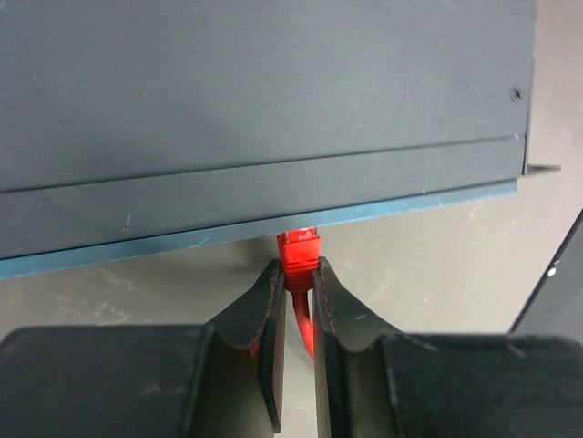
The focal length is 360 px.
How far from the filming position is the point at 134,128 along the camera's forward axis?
0.087 meters

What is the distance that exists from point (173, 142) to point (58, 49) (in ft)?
0.102

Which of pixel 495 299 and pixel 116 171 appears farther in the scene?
pixel 495 299

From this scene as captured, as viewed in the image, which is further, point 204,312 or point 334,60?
point 204,312

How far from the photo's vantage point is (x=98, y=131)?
0.084 m

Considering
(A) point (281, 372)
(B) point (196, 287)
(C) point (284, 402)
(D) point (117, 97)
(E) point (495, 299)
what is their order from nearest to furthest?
(D) point (117, 97), (A) point (281, 372), (B) point (196, 287), (C) point (284, 402), (E) point (495, 299)

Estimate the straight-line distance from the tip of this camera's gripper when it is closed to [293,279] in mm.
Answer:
19

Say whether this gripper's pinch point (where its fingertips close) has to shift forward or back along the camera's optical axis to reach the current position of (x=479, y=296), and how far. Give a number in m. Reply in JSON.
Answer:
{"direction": "forward", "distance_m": 0.048}

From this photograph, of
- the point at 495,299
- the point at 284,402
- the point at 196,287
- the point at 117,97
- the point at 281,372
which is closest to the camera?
the point at 117,97

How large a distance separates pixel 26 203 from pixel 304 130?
72 mm

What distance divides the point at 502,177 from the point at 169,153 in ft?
0.375

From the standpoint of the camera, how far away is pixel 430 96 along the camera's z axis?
112mm

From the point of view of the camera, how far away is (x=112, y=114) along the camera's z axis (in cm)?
8.5

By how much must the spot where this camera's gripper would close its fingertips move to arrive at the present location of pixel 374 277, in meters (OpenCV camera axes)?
(0.037, 0.009, 0.023)

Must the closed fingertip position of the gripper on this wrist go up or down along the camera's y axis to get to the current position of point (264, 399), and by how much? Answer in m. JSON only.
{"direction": "down", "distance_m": 0.017}

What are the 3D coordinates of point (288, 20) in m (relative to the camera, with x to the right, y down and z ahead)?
(-0.002, -0.053, 0.094)

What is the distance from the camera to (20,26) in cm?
7.7

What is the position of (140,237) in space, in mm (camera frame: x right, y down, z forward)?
(-41, 5, 94)

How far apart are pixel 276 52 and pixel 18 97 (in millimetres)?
61

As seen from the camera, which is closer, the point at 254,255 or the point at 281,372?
the point at 281,372

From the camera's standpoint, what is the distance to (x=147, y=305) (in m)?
0.139

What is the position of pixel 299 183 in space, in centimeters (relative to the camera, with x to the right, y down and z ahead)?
(0.1, -1.0, 10.4)

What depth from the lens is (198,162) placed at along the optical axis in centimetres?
9.4

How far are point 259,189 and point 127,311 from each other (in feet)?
0.261

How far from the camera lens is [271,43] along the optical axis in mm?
94

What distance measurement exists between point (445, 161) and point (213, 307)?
106 mm

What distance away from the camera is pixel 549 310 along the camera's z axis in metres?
0.219
